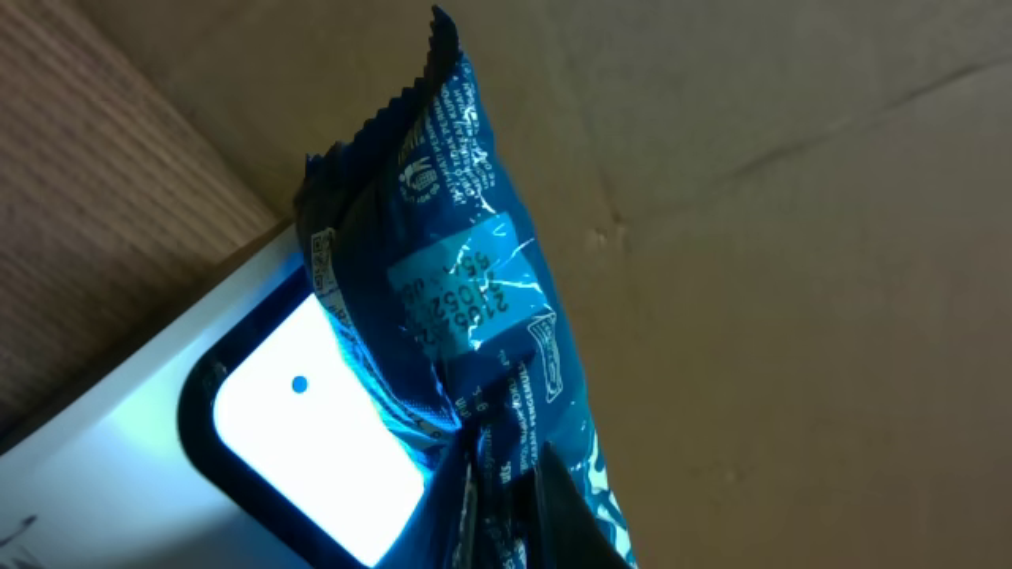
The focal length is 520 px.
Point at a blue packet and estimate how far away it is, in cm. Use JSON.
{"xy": [427, 267], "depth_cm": 8.6}
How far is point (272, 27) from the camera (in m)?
0.184
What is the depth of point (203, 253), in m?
0.183
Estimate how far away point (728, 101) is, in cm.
18.6
